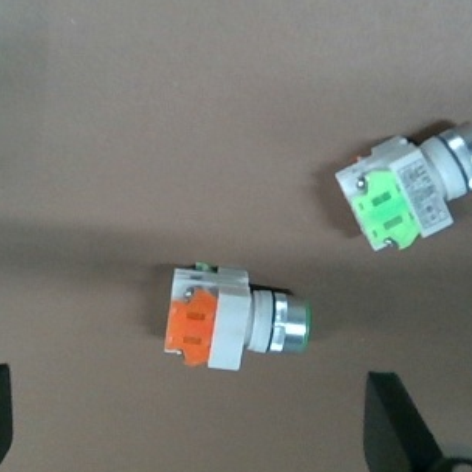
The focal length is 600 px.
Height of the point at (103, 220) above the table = 0.0 in
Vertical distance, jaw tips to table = 4.7 in
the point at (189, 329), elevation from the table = 1.1 in
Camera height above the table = 10.3 in
